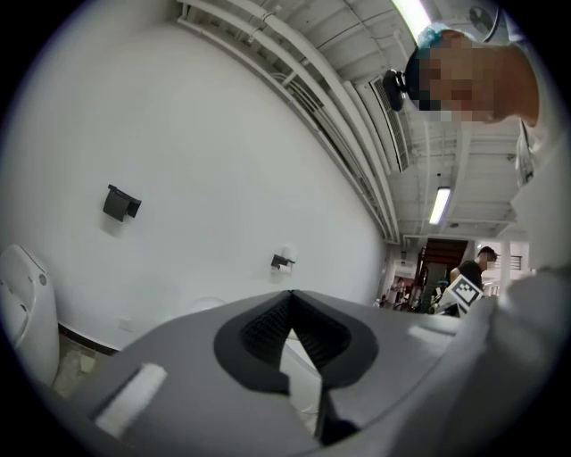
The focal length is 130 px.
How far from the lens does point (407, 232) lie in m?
3.08

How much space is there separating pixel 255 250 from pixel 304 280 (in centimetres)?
66.9

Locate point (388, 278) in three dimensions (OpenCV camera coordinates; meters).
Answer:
(4.250, 2.175, 4.651)

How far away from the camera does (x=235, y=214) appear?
2.861 ft

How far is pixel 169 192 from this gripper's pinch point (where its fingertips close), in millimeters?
864

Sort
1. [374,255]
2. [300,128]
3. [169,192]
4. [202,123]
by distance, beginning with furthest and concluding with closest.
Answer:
[374,255]
[300,128]
[202,123]
[169,192]

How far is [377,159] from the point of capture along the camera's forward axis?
1.37 metres

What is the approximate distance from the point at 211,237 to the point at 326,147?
1557 mm

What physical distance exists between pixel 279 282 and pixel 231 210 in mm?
728

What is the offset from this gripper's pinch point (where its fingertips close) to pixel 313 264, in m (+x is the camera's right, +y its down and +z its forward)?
(0.278, 0.352, 1.295)

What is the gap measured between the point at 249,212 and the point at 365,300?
347.5 cm

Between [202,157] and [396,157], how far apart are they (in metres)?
2.03

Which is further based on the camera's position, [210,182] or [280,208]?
[280,208]

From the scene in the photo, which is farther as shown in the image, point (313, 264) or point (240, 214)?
point (313, 264)

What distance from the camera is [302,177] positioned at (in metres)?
1.25

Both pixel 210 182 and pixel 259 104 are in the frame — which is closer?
pixel 210 182

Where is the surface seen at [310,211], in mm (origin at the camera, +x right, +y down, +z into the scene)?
(243, -154, 1347)

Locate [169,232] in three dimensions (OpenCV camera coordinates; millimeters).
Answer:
(-659, 30, 617)

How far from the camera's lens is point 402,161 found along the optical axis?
4.330ft

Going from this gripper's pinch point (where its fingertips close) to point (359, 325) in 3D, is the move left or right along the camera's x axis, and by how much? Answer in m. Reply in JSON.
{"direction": "right", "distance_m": 0.030}

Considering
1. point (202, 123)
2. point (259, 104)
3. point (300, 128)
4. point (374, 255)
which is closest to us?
point (202, 123)

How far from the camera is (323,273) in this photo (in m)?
1.53

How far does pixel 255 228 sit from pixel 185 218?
0.47 m

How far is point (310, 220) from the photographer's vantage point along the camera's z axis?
1341 mm

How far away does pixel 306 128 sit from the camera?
128.0 cm

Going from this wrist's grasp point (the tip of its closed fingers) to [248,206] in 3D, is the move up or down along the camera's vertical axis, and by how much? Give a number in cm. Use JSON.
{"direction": "up", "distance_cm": 19.9}

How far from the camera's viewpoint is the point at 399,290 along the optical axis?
462.3cm
